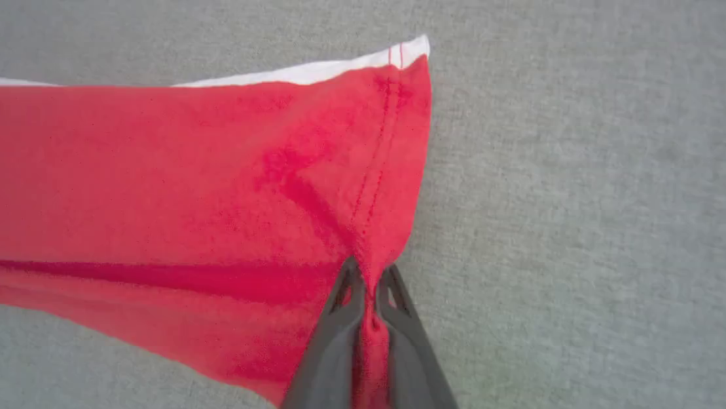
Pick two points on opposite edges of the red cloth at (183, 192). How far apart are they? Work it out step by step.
Actual size ≈ 13.7 cm
Endpoints: (177, 88), (195, 369)
Size in pixels = √((195 - 177)² + (369 - 88)²) = 282 px
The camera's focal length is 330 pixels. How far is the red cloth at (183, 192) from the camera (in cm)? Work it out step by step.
Depth = focal length · actual size / size in pixels = 330 · 13.7 / 282 = 16.0 cm
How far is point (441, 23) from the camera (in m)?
0.15
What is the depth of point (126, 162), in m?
0.16
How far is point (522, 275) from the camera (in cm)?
12.3
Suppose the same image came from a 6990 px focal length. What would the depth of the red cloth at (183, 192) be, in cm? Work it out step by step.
Depth = focal length · actual size / size in pixels = 6990 · 13.7 / 282 = 339.6 cm
